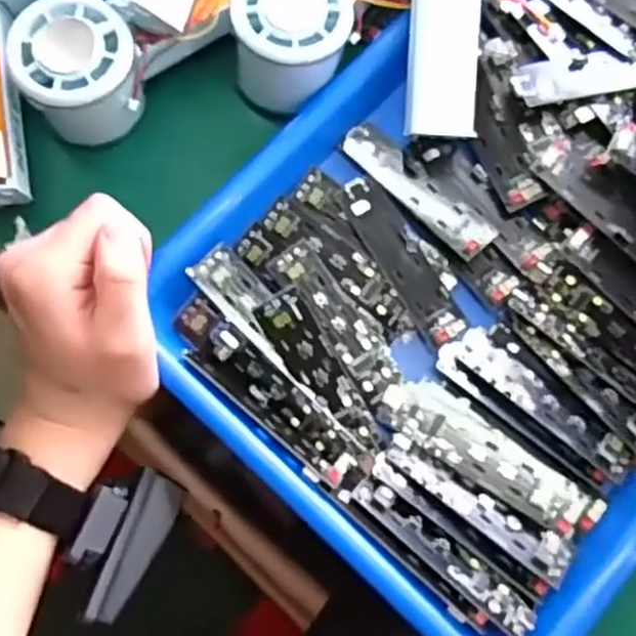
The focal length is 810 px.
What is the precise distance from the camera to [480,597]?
362 millimetres

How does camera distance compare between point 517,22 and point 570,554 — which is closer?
point 570,554

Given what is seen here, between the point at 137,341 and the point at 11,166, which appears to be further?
the point at 11,166

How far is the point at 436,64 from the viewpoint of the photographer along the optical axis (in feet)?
1.287

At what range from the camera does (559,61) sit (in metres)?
0.411

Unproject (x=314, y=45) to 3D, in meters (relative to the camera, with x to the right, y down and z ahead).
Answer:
(-0.001, -0.129, 0.375)

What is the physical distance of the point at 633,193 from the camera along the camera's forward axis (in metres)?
0.409

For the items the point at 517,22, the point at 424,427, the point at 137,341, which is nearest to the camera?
the point at 137,341

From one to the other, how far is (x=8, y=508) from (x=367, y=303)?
0.607 ft

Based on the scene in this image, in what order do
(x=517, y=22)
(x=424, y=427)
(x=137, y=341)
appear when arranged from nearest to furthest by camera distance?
1. (x=137, y=341)
2. (x=424, y=427)
3. (x=517, y=22)

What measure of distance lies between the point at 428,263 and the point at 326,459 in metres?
0.107

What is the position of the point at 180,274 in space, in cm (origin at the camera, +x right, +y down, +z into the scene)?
(-6.6, -2.2, 39.3)

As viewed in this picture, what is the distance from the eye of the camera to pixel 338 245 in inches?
16.10

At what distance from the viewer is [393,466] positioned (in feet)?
1.251

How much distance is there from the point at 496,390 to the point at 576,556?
0.079 metres

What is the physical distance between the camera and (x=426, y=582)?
36.6 centimetres

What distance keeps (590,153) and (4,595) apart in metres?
0.344

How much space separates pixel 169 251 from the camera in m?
0.386

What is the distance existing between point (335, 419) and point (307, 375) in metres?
0.024

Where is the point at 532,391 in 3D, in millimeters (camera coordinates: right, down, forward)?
(102, 34, 389)

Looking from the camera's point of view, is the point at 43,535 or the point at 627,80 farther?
the point at 627,80

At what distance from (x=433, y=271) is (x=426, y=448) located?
0.283 feet

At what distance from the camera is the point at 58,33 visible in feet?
1.235
